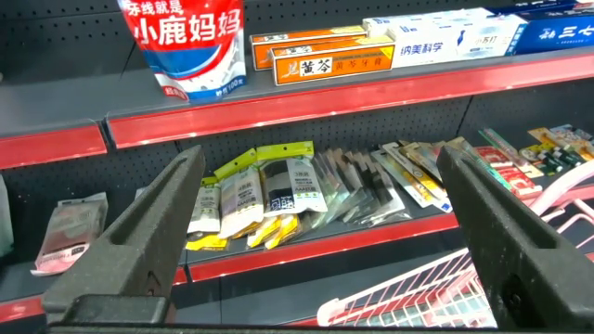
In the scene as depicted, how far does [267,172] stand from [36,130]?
1.469 ft

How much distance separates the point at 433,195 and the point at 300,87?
50.9 centimetres

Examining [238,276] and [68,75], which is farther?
[238,276]

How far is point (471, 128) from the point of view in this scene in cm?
98.4

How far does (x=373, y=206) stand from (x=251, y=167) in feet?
1.045

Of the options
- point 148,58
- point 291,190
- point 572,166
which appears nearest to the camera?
point 148,58

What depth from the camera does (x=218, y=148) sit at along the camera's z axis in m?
0.819

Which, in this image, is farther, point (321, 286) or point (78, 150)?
point (321, 286)

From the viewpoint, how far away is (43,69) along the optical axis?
0.520 metres

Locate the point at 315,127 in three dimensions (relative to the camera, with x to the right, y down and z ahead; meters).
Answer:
(0.056, -0.105, 0.849)

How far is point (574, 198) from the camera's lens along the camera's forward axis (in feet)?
2.671

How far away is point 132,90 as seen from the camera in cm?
46.1

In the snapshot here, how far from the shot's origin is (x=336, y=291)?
1.001 metres

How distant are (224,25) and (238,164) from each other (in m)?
0.466

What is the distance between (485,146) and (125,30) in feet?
3.250

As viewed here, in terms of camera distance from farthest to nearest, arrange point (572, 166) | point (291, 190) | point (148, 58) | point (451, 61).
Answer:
point (572, 166)
point (291, 190)
point (451, 61)
point (148, 58)

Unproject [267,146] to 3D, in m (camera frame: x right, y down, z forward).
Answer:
(-0.072, -0.052, 0.823)

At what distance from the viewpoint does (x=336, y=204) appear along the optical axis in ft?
2.419

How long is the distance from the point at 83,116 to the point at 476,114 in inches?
39.63

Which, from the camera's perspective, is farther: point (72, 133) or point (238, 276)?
point (238, 276)

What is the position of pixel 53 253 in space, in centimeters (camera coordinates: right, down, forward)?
(-54.0, 19.8, 68.6)

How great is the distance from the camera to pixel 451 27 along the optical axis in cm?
45.4

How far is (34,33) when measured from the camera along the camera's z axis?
55.9cm
